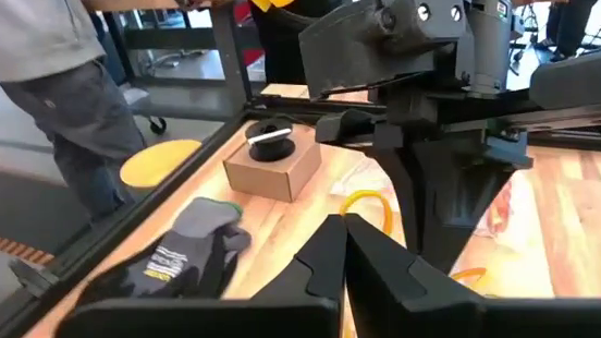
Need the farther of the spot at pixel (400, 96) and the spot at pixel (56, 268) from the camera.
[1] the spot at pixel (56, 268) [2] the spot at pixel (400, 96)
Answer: 1
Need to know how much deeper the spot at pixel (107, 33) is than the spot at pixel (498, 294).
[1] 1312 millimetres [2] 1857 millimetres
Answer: 2
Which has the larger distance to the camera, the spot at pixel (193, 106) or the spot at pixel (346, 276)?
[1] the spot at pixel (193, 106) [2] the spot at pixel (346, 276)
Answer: 1
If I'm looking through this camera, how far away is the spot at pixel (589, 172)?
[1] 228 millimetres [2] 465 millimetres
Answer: 2
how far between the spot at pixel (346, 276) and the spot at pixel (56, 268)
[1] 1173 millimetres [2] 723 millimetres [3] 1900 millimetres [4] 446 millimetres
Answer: 4
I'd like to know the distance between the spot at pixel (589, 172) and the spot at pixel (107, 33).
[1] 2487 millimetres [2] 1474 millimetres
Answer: 1
